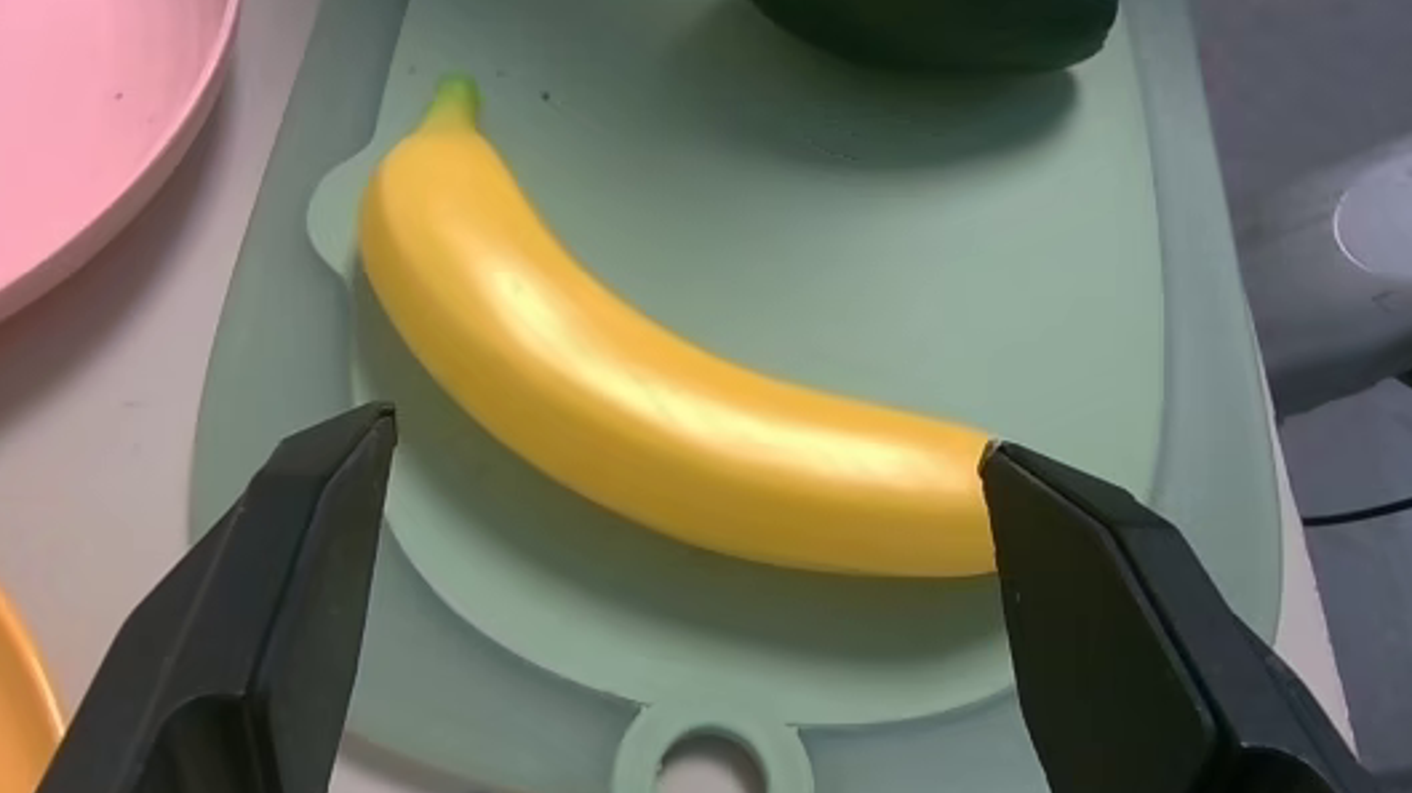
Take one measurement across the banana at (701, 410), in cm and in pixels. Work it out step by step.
Real size ≈ 13.1 cm
Edge pixels: (371, 182), (939, 575)
Size in pixels = √((939 - 371)² + (575 - 182)²) = 691 px
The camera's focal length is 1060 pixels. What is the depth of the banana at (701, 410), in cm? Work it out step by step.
Distance from the camera = focal length · real size / size in pixels = 1060 · 13.1 / 691 = 20.1 cm
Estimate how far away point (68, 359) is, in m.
0.224
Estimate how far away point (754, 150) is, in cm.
25.0
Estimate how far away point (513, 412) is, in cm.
19.5
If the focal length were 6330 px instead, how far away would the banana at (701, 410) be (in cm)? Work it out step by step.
Distance from the camera = focal length · real size / size in pixels = 6330 · 13.1 / 691 = 120.0 cm
